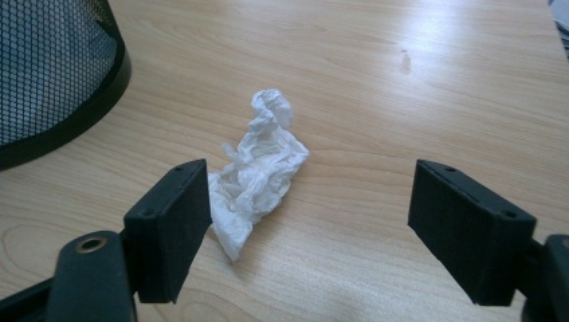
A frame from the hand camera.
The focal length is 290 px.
| depth to the tissue at (259, 164) | 17.5 centimetres |
| farther from lens, pixel (455, 160) or the table at (415, 81) | the table at (415, 81) |
| pixel (538, 269)/pixel (196, 169) closer to camera | pixel (538, 269) |
| sensor-to-pixel (235, 22) distance | 31.7 centimetres |
